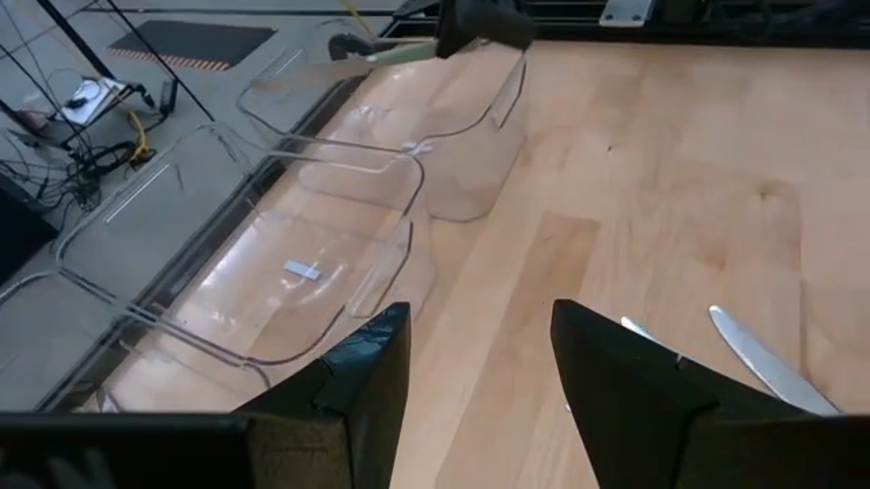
Question: Required end-effector translation to the thin blade at <790, 386>? I need it in centimetres. Answer in a sentence.
Answer: The TCP reaches the thin blade at <790, 386> after a tool-frame translation of 20.2 centimeters to the right, 11.3 centimeters down and 12.2 centimeters forward.

